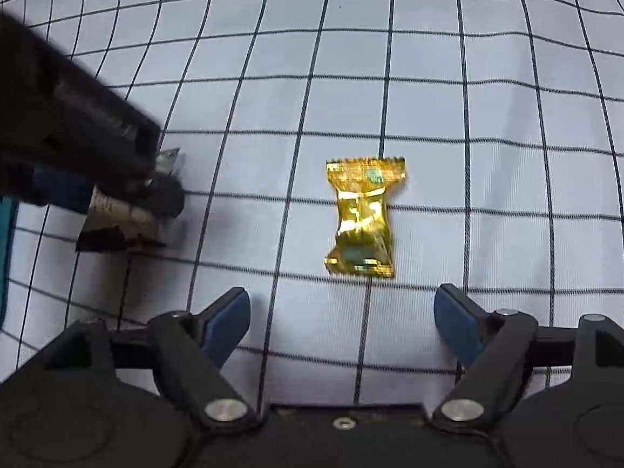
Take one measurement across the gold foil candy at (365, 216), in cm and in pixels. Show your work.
Real size ≈ 5.2 cm
Edges: (364, 276), (366, 157)
Size in the image = √((366 − 364)² + (276 − 157)²) = 119 px
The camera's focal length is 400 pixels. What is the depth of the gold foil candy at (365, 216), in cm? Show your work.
Depth = focal length × real size ÷ size in the image = 400 × 5.2 ÷ 119 = 17.5 cm
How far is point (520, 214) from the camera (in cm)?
17.2
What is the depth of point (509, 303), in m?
0.159
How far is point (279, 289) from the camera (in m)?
0.173
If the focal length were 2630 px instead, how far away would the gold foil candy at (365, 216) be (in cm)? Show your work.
Depth = focal length × real size ÷ size in the image = 2630 × 5.2 ÷ 119 = 114.9 cm
